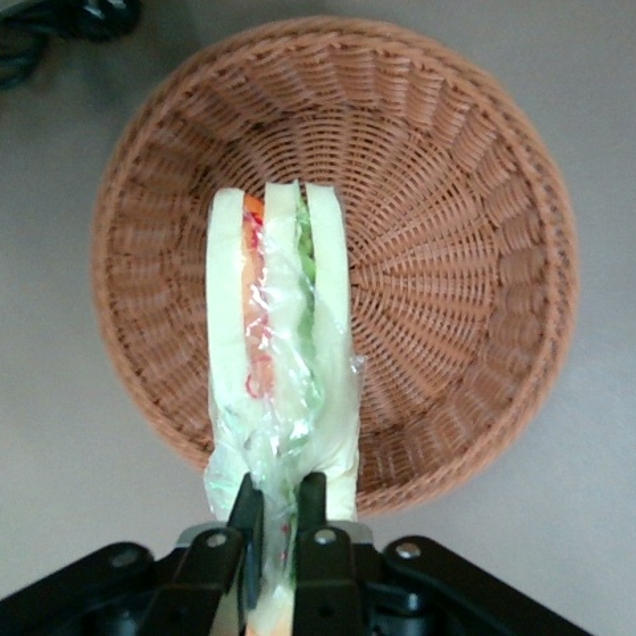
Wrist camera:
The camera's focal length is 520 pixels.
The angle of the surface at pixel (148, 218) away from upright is 30 deg.
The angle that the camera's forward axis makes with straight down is 17 deg.
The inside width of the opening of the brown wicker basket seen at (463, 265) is 10.5 inches.
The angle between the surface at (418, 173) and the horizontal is 4 deg.
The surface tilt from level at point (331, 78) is 60 deg.
